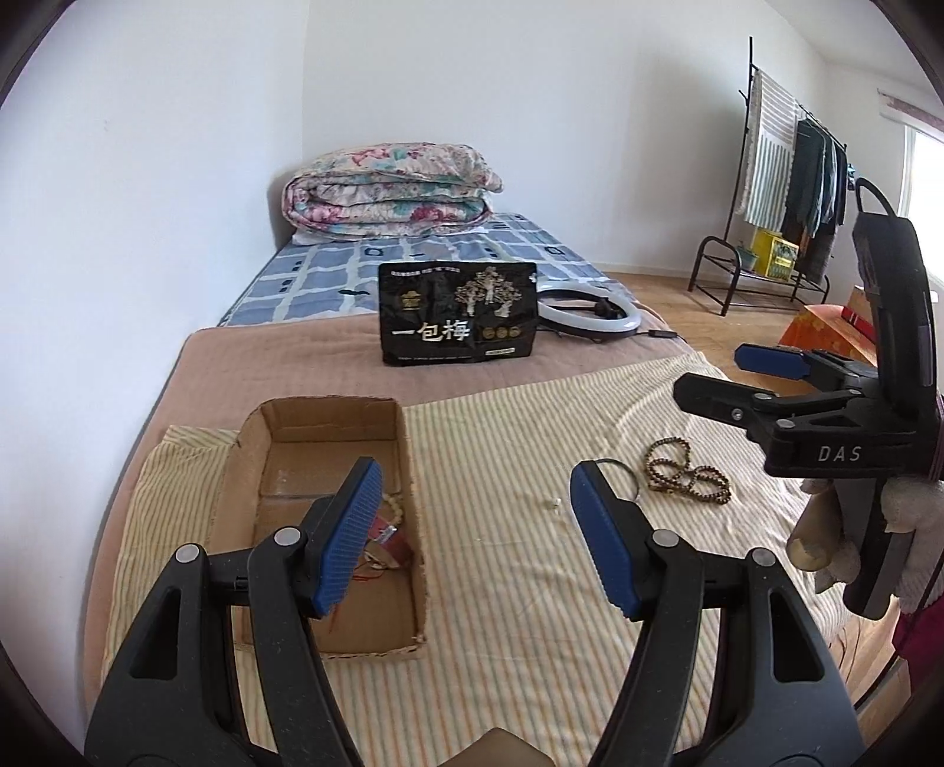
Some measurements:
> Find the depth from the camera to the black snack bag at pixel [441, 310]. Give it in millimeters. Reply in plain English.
That's 514 mm.
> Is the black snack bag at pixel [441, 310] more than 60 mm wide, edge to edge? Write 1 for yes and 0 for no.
1
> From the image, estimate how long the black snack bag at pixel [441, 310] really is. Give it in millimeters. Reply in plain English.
About 232 mm.
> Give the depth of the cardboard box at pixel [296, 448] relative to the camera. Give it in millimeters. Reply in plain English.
Close to 373 mm.
